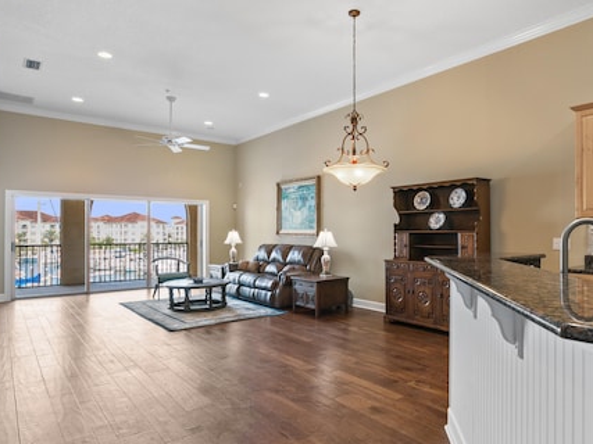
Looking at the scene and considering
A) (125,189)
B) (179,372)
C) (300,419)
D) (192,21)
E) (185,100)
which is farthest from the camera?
(125,189)

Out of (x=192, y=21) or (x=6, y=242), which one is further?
(x=6, y=242)

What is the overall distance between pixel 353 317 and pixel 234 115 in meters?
4.58

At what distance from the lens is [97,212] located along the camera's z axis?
8810 millimetres

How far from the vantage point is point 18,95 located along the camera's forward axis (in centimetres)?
734

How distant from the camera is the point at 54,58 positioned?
5.76 metres

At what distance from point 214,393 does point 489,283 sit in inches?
100

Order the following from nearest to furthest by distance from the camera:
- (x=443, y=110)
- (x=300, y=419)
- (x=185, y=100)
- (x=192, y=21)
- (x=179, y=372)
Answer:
(x=300, y=419), (x=179, y=372), (x=192, y=21), (x=443, y=110), (x=185, y=100)

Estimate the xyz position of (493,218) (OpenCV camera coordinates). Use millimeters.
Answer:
(2326, -41, 4698)

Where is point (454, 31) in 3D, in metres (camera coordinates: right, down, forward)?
(1.75, -2.10, 4.41)

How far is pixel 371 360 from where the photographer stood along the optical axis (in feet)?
12.9

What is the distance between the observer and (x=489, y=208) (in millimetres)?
4728

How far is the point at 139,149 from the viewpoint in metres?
9.10

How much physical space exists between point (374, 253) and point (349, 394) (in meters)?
3.40

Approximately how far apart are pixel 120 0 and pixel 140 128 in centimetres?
514

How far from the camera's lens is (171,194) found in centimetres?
953

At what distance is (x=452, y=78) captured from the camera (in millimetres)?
5216

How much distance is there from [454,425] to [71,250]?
9.07 meters

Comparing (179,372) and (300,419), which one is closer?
(300,419)

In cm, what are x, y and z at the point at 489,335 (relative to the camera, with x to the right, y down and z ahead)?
(85, 50, 177)

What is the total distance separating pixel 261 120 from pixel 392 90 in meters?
3.16

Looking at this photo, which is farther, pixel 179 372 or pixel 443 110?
pixel 443 110

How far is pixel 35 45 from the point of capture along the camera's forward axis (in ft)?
17.6
